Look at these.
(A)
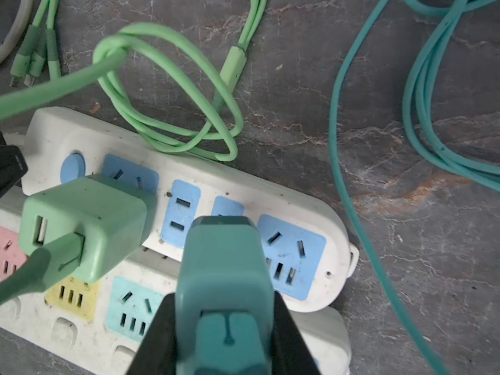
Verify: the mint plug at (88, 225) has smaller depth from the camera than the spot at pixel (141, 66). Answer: Yes
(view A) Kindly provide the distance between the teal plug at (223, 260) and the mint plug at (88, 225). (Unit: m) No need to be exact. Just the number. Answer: 0.06
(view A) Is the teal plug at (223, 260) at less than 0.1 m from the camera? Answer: Yes
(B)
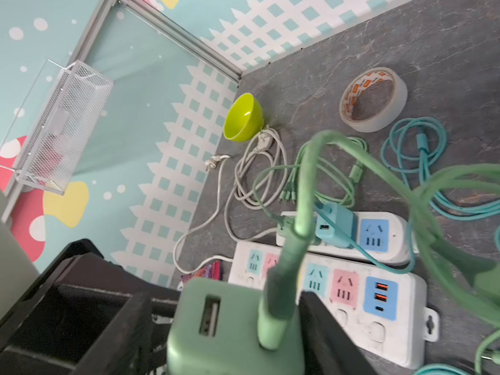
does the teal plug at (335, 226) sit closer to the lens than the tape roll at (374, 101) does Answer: Yes
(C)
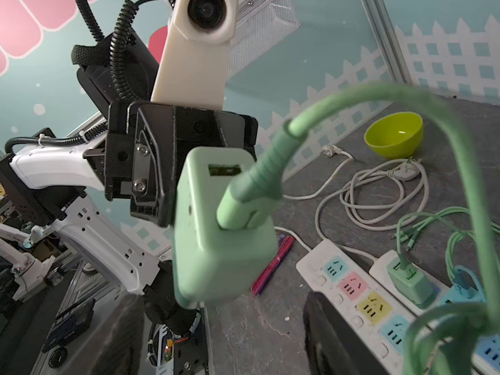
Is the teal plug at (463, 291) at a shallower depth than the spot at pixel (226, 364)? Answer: Yes
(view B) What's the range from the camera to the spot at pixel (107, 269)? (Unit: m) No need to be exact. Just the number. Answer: 0.15
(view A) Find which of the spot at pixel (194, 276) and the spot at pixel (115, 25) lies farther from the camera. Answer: spot at pixel (115, 25)
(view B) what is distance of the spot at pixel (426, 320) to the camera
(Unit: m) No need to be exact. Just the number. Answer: 0.31
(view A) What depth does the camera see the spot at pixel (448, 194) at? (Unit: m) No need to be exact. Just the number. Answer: 0.16
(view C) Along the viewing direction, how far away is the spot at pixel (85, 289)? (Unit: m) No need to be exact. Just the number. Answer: 0.98
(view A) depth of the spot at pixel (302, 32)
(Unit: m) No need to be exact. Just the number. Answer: 0.15
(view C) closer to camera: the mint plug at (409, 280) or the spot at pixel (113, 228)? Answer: mint plug at (409, 280)
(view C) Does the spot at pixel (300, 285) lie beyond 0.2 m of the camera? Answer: Yes
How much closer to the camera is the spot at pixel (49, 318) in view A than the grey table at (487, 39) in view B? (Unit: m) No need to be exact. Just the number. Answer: 0.17
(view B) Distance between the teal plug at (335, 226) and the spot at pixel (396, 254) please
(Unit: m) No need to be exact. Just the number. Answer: 0.06
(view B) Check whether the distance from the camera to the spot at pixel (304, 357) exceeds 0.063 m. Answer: Yes
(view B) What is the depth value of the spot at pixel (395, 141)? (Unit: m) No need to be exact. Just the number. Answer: 0.40
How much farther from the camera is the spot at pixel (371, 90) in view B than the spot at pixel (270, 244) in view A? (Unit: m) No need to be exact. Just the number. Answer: 0.30
